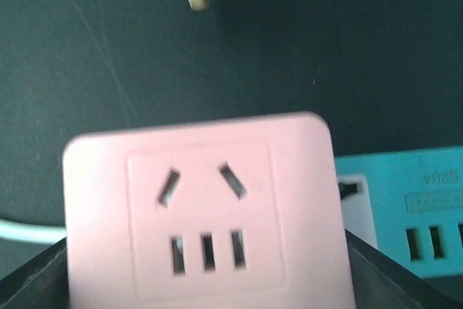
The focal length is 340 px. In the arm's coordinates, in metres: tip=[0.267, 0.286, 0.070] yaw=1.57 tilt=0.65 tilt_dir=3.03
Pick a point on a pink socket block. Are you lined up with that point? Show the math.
Pink socket block: pixel (205, 227)
Spot straight below the gripper: (210, 246)
Offset right in the image ≈ -0.003 m
Offset up in the image ≈ 0.008 m
Image right, in the arm's axes = (cos(yaw), sin(yaw)) = (cos(1.57), sin(1.57)) = (0.001, 1.000)
Image up, in the arm's axes = (-sin(yaw), cos(yaw)) = (-1.000, 0.001)
Move = offset right × image right + offset up × image up = -0.003 × (0.001, 1.000) + 0.008 × (-1.000, 0.001) = (-0.008, -0.003) m
Target = tip + move = (0.267, 0.286) + (-0.008, -0.003) = (0.259, 0.283) m
Length of the move = √((-0.008)² + (-0.003)²) = 0.009 m
Lined up (within 0.02 m)? 0.009 < 0.02, so yes
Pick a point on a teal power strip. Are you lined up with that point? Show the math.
Teal power strip: pixel (422, 192)
Spot straight below the gripper: (210, 246)
Offset right in the image ≈ 0.088 m
Offset up in the image ≈ 0.016 m
Image right, in the arm's axes = (cos(yaw), sin(yaw)) = (cos(1.57), sin(1.57)) = (0.001, 1.000)
Image up, in the arm's axes = (-sin(yaw), cos(yaw)) = (-1.000, 0.001)
Move = offset right × image right + offset up × image up = 0.088 × (0.001, 1.000) + 0.016 × (-1.000, 0.001) = (-0.016, 0.088) m
Target = tip + move = (0.267, 0.286) + (-0.016, 0.088) = (0.251, 0.374) m
Length of the move = √((-0.016)² + 0.088²) = 0.089 m
Lined up (within 0.02 m)? 0.089 ≥ 0.02, so no
